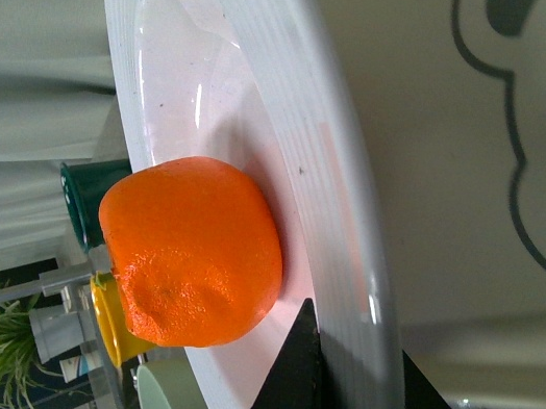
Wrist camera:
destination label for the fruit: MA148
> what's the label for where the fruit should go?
MA148
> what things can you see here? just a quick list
orange fruit, white dish, green and yellow containers, plant, pale curtain, dark gripper tip
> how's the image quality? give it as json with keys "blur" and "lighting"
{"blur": "slightly soft", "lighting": "indoor, with glare on the dish"}
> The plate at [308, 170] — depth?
Around 0.066 m.
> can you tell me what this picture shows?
a sideways close-up of an orange fruit sitting in a shiny white dish, with colorful containers, a green plant and a pale curtain behind it.
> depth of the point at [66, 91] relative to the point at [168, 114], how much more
Around 0.237 m.
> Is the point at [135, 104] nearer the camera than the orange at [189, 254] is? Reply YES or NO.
NO.
